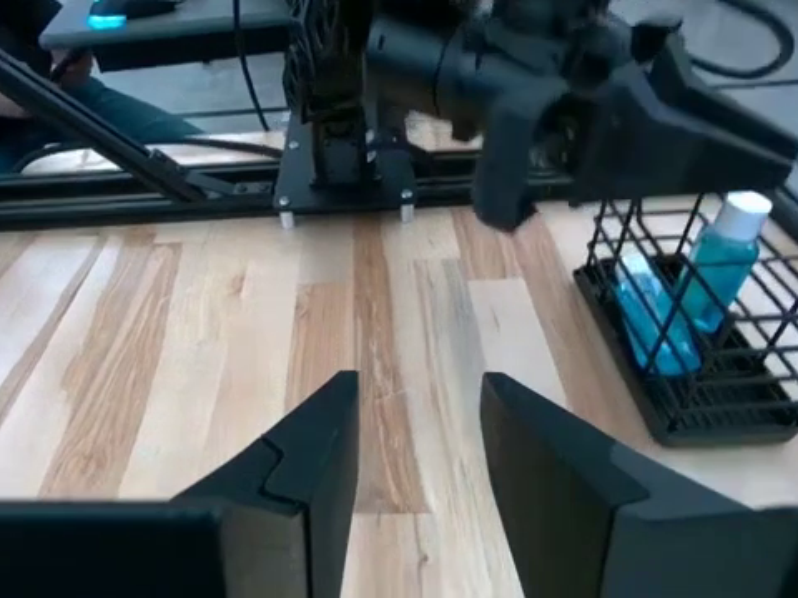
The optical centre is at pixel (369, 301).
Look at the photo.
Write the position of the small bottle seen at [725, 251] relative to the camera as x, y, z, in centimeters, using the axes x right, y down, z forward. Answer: (20.3, -2.7, 30.3)
